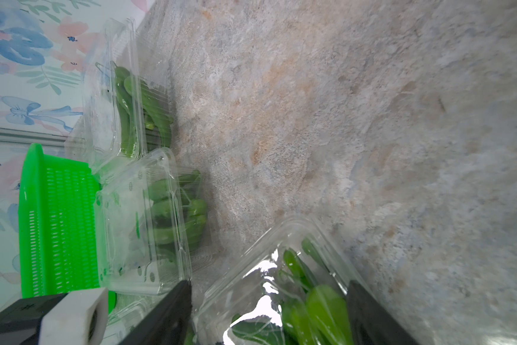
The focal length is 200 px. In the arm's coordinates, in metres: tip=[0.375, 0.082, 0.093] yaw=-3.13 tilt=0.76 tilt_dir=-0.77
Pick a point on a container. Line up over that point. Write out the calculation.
Container: pixel (143, 247)
Going straight down, the gripper lands at: (328, 248)
Error right in the image ≈ -0.147 m
Error up in the image ≈ -0.005 m
Image right, in the arm's axes = (cos(yaw), sin(yaw)) = (cos(-3.13), sin(-3.13)) = (-1.000, -0.012)
Image up, in the arm's axes = (-sin(yaw), cos(yaw)) = (0.012, -1.000)
Move = error right × image right + error up × image up = -0.147 × (-1.000, -0.012) + (-0.005) × (0.012, -1.000) = (0.147, 0.007) m
Goal = tip + move = (0.375, 0.082) + (0.147, 0.007) = (0.522, 0.089) m
Length of the move = √(0.147² + 0.007²) = 0.147 m
Lined up to begin with (within 0.02 m)? 0.147 ≥ 0.02, so no
